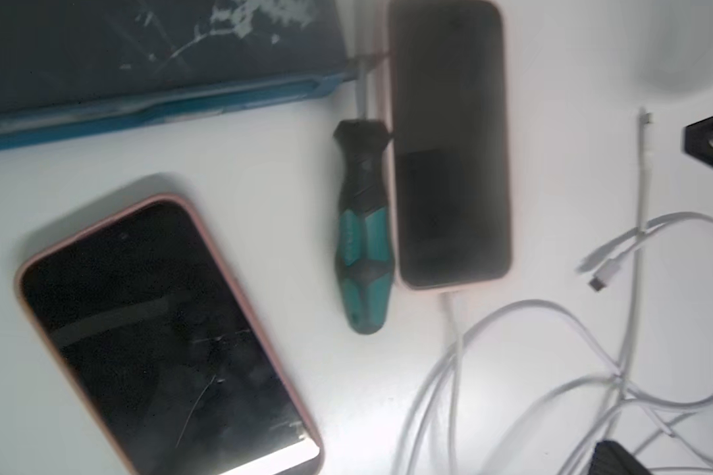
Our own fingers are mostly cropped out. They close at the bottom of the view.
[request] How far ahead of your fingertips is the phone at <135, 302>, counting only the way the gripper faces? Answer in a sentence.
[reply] The gripper's remaining advance to be level with the phone at <135, 302> is 9.4 cm.
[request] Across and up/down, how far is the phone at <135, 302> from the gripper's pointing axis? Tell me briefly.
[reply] The gripper should go 11.5 cm left and 3.4 cm down.
